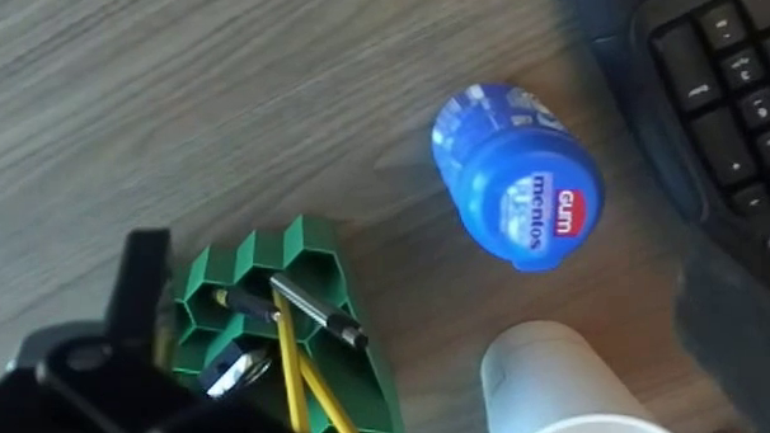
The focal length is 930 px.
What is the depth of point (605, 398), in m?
0.41
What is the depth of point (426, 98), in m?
0.45
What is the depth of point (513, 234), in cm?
36.8
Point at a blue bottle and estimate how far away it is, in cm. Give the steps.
Position in the image: (513, 165)
Edges: (462, 219), (565, 128)
Size in pixels = √((565 − 462)² + (219 − 128)²) = 137 px
Actual size ≈ 5.4 cm
Depth = focal length × actual size ÷ size in pixels = 930 × 5.4 ÷ 137 = 36.7 cm
